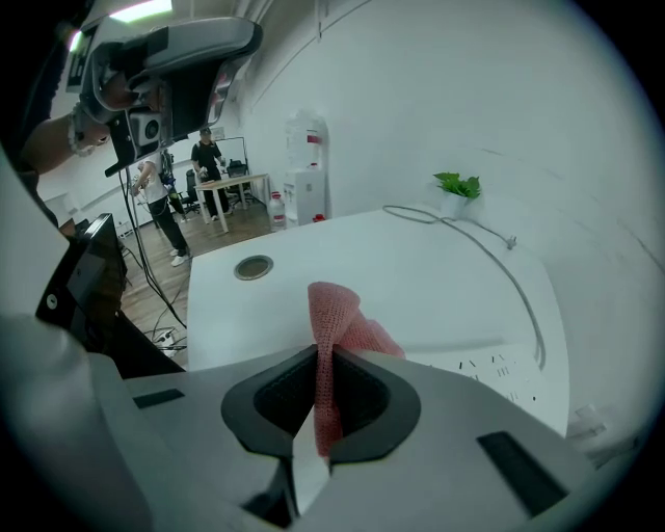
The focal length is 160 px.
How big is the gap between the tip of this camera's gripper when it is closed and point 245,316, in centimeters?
11.3

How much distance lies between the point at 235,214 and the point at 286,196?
8.290 feet

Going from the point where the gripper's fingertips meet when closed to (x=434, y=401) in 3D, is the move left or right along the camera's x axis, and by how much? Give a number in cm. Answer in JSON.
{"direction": "right", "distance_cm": 4.5}

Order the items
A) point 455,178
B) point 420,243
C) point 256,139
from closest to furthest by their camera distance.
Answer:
point 420,243, point 455,178, point 256,139

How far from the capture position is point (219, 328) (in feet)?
0.496

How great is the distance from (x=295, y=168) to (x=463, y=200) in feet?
3.841

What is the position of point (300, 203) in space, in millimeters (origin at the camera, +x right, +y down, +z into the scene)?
(-257, -542, 1234)

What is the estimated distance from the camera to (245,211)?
3.219 m

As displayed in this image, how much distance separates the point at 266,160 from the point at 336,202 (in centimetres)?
189.1

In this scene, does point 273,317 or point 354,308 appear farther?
point 273,317

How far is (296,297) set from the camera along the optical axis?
19.7 centimetres

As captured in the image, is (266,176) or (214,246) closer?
(214,246)

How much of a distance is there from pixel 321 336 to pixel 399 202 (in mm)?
893

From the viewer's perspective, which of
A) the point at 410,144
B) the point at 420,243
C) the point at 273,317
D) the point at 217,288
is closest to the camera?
the point at 273,317

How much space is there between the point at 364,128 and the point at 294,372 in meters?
1.164

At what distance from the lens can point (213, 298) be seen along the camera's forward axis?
0.186 meters

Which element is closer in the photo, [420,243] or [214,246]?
[420,243]

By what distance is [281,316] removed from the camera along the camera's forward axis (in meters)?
0.173

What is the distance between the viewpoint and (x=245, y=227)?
253.9 centimetres

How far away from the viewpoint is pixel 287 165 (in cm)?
114.1

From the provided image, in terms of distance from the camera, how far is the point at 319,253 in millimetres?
284

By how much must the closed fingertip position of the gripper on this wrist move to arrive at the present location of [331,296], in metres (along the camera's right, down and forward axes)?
(0.007, -0.030, 0.018)

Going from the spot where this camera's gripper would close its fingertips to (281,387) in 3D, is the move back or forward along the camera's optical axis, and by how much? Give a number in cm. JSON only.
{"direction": "back", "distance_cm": 4.6}

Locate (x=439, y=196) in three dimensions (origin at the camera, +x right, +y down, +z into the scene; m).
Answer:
(0.492, -0.329, 0.605)

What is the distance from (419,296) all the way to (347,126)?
3.908 feet

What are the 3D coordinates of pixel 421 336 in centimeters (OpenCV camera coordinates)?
(9.9, 7.5, 15.3)

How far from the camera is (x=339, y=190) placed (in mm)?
1170
